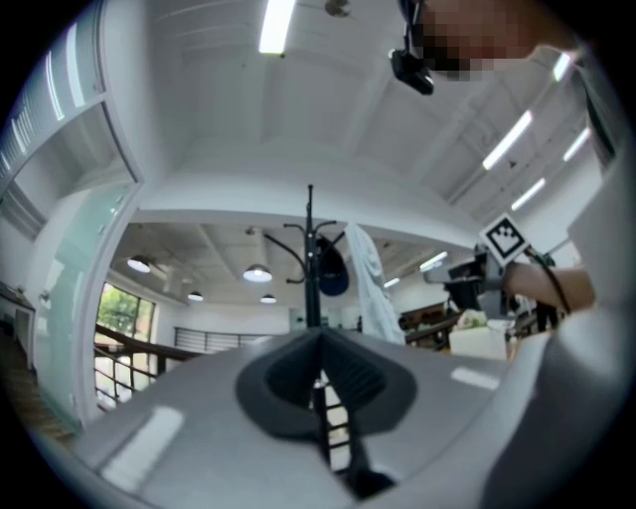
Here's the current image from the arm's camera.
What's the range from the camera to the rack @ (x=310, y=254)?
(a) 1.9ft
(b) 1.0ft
a
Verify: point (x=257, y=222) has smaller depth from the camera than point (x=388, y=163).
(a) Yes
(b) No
a
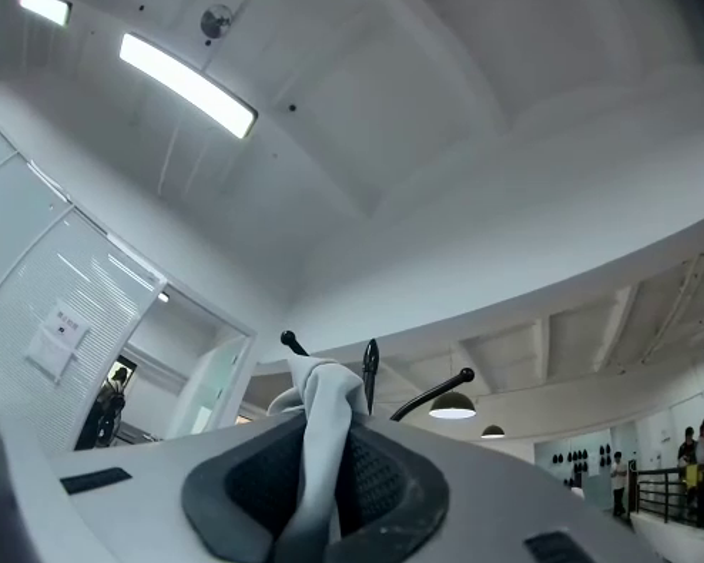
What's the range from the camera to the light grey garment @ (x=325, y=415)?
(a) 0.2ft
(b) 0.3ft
b
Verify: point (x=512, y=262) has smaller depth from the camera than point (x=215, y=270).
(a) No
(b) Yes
b
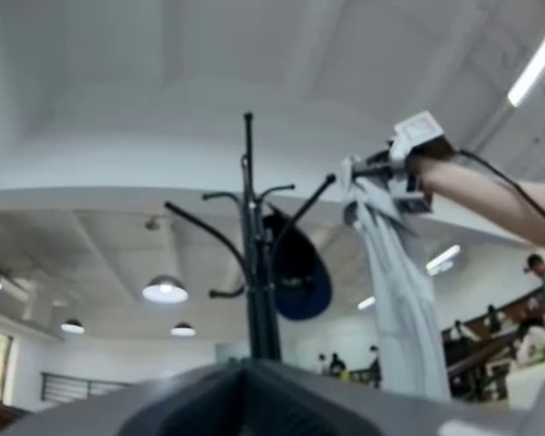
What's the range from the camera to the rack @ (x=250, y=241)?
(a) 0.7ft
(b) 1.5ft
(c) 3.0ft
b
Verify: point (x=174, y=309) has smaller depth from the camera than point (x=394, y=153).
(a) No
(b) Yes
a
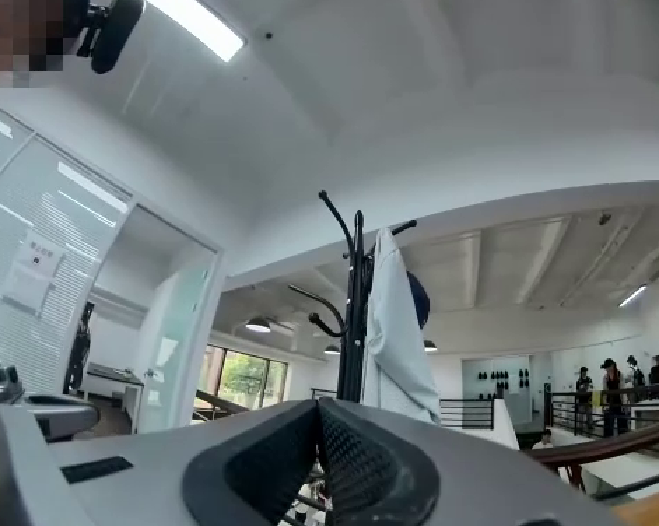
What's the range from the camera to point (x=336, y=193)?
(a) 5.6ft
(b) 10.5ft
a
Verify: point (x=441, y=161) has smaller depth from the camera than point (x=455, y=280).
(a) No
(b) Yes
b
